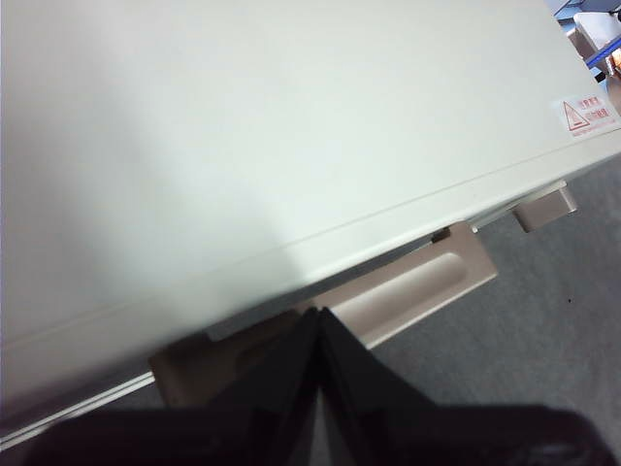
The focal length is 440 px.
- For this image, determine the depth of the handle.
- 0.169 metres
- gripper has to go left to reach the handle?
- No
